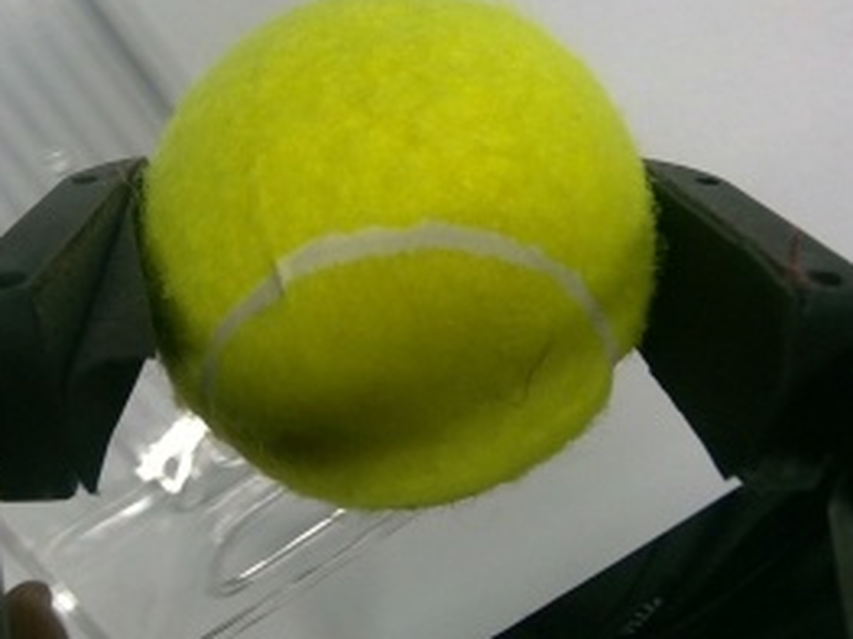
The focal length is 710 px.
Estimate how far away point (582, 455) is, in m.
0.26
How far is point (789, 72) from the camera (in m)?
0.24
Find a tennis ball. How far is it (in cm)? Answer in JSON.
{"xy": [397, 202], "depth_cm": 6.9}
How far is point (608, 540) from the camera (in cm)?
27.3
